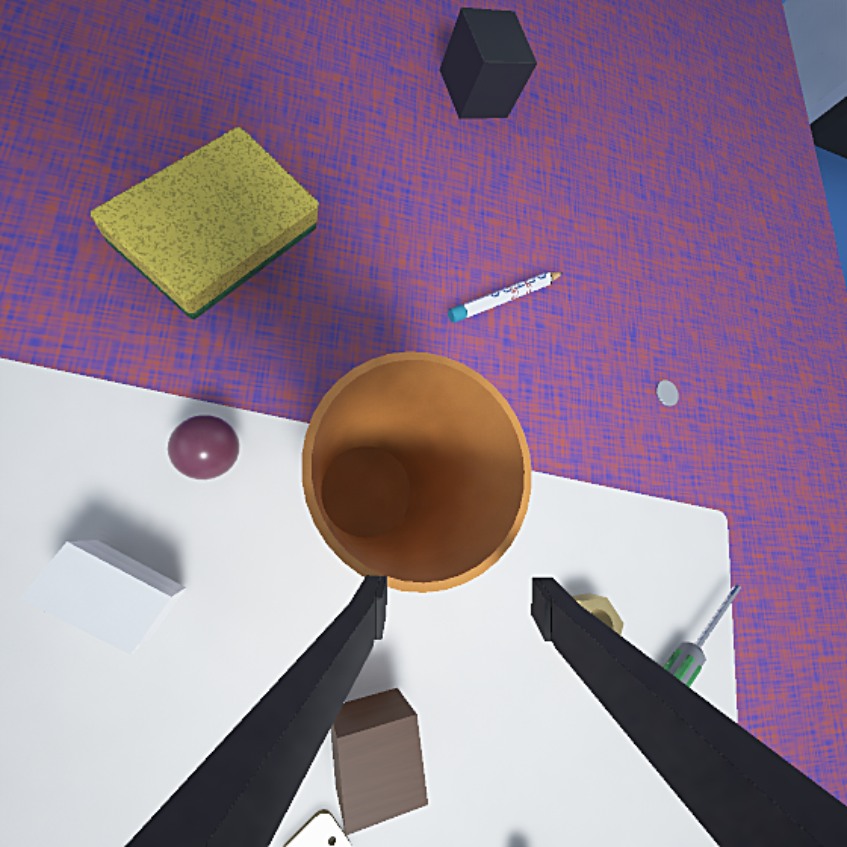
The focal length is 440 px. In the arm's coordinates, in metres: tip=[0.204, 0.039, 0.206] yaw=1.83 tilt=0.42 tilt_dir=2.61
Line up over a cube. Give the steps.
Cube: at (377, 760)
Where the gripper would land: (376, 564)
Gap right in the image ≈ -0.004 m
Gap up in the image ≈ -0.079 m
Image right, in the arm's axes = (cos(yaw), sin(yaw)) = (cos(1.83), sin(1.83)) = (-0.256, 0.967)
Image up, in the arm's axes = (-sin(yaw), cos(yaw)) = (-0.967, -0.256)
Move = gap right × image right + gap up × image up = -0.004 × (-0.256, 0.967) + (-0.079) × (-0.967, -0.256) = (0.077, 0.016) m
New position = tip + move = (0.204, 0.039) + (0.077, 0.016) = (0.281, 0.055) m
Length of the move = √(0.077² + 0.016²) = 0.079 m
Lined up to begin with (within 0.02 m)? 0.079 ≥ 0.02, so no
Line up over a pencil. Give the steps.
Pencil: at (501, 297)
Where the gripper would land: (376, 564)
Gap right in the image ≈ 0.078 m
Gap up in the image ≈ 0.175 m
Image right, in the arm's axes = (cos(yaw), sin(yaw)) = (cos(1.83), sin(1.83)) = (-0.256, 0.967)
Image up, in the arm's axes = (-sin(yaw), cos(yaw)) = (-0.967, -0.256)
Move = gap right × image right + gap up × image up = 0.078 × (-0.256, 0.967) + 0.175 × (-0.967, -0.256) = (-0.189, 0.031) m
New position = tip + move = (0.204, 0.039) + (-0.189, 0.031) = (0.015, 0.070) m
Length of the move = √((-0.189)² + 0.031²) = 0.192 m
Lined up to begin with (within 0.02 m)? 0.192 ≥ 0.02, so no
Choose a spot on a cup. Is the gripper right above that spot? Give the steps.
Cup: at (416, 471)
Where the gripper would land: (376, 564)
Gap right in the image ≈ 0.016 m
Gap up in the image ≈ 0.050 m
Image right, in the arm's axes = (cos(yaw), sin(yaw)) = (cos(1.83), sin(1.83)) = (-0.256, 0.967)
Image up, in the arm's axes = (-sin(yaw), cos(yaw)) = (-0.967, -0.256)
Move = gap right × image right + gap up × image up = 0.016 × (-0.256, 0.967) + 0.050 × (-0.967, -0.256) = (-0.052, 0.003) m
New position = tip + move = (0.204, 0.039) + (-0.052, 0.003) = (0.152, 0.042) m
Length of the move = √((-0.052)² + 0.003²) = 0.052 m
Lined up (within 0.02 m)? 0.052 ≥ 0.02, so no
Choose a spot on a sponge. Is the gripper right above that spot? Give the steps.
Sponge: at (209, 221)
Where the gripper would land: (376, 564)
Gap right in the image ≈ -0.103 m
Gap up in the image ≈ 0.177 m
Image right, in the arm's axes = (cos(yaw), sin(yaw)) = (cos(1.83), sin(1.83)) = (-0.256, 0.967)
Image up, in the arm's axes = (-sin(yaw), cos(yaw)) = (-0.967, -0.256)
Move = gap right × image right + gap up × image up = -0.103 × (-0.256, 0.967) + 0.177 × (-0.967, -0.256) = (-0.145, -0.145) m
New position = tip + move = (0.204, 0.039) + (-0.145, -0.145) = (0.059, -0.106) m
Length of the move = √((-0.145)² + (-0.145)²) = 0.205 m
Lined up (within 0.02 m)? 0.205 ≥ 0.02, so no
